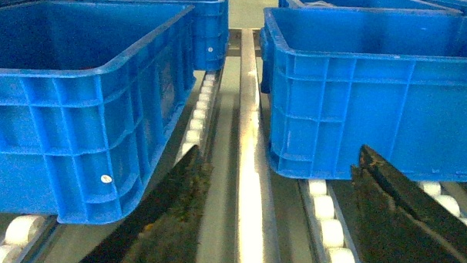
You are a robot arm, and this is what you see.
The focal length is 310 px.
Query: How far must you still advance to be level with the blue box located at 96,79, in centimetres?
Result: 15.2 centimetres
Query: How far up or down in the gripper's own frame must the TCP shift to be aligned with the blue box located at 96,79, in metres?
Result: down by 0.054 metres
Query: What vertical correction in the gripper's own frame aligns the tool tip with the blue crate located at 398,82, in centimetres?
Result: down by 9.3 centimetres
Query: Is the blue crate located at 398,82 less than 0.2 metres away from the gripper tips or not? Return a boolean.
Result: false
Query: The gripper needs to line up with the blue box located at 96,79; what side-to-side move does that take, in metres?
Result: left by 0.139 metres
